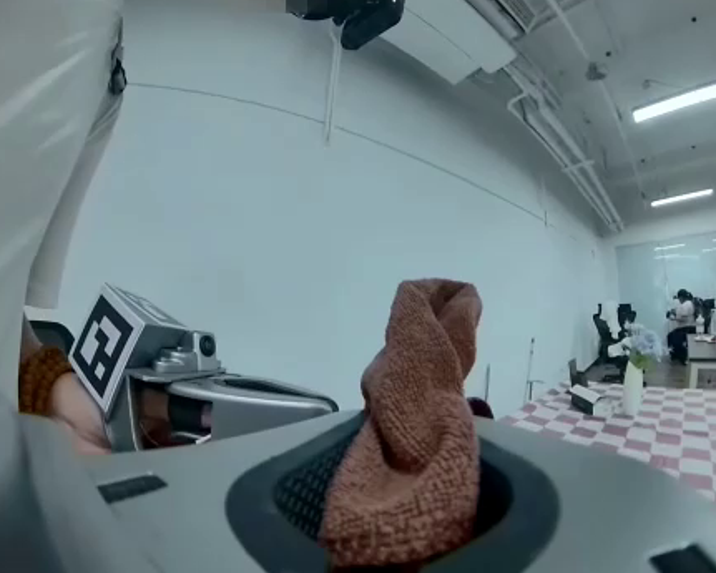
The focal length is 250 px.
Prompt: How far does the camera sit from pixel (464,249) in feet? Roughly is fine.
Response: 5 feet

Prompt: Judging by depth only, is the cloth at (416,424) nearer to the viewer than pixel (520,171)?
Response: yes

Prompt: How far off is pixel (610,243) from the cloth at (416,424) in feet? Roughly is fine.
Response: 20 feet

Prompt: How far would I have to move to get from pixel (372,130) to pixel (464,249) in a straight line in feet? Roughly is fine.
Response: 3 feet

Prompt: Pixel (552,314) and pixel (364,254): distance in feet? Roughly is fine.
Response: 7 feet

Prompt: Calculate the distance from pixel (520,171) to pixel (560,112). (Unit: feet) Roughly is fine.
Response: 4 feet

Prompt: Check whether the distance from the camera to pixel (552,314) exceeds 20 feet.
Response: no

